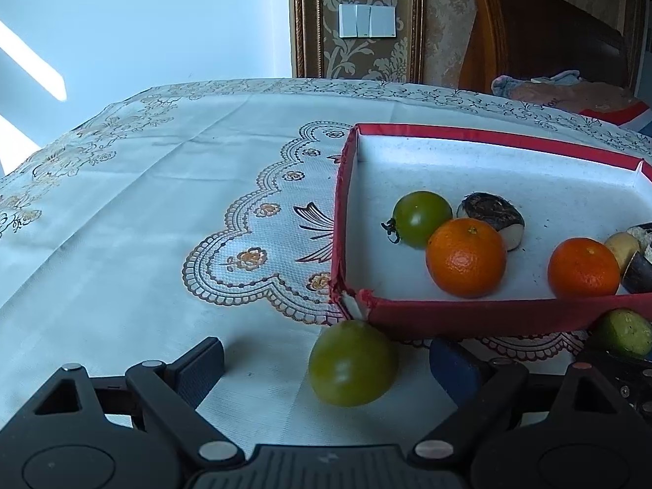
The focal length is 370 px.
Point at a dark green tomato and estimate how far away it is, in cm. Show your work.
Pixel: (419, 212)
Endpoints: (399, 237), (438, 195)
Size in pixels = √((438 − 399)² + (237 − 195)²) = 57 px
Real size ≈ 3.3 cm
Depth = focal length × real size / size in pixels = 370 × 3.3 / 57 = 21.4 cm
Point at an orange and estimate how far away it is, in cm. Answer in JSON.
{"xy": [466, 252], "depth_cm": 16.8}
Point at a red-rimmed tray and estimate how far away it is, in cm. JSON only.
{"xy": [567, 189], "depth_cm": 27.5}
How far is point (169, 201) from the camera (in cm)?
26.5
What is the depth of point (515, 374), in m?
0.086
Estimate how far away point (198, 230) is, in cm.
23.5
